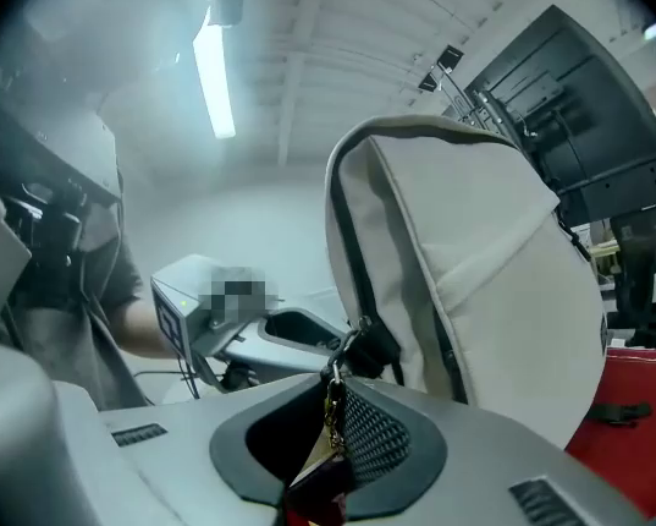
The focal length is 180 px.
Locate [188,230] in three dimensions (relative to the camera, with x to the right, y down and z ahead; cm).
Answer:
(-183.6, -45.7, 213.3)

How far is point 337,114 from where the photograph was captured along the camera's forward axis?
2.12 m

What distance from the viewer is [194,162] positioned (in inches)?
85.16

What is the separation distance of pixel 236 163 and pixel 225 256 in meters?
1.43

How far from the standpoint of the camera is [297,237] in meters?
2.44

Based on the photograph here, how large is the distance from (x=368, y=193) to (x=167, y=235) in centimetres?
291.2

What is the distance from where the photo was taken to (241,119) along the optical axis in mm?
1843

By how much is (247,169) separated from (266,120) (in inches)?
30.43

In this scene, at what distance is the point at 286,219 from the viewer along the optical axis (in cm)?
245.7

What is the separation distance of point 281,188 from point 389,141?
2673 millimetres

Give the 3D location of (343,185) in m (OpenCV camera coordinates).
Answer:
(0.012, -0.059, 0.136)

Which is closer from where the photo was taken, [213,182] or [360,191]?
[360,191]

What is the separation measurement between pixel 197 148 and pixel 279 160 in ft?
3.74

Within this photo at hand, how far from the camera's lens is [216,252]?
7.145 ft

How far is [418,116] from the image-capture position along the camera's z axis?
152 millimetres

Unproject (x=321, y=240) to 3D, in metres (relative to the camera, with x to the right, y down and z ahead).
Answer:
(-0.083, -0.307, 2.501)

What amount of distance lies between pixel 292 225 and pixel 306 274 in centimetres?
68.4

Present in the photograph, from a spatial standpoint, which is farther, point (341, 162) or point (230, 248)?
point (230, 248)

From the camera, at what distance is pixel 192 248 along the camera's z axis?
210.4 centimetres

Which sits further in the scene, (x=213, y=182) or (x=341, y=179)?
(x=213, y=182)

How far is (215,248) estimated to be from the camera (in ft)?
7.15
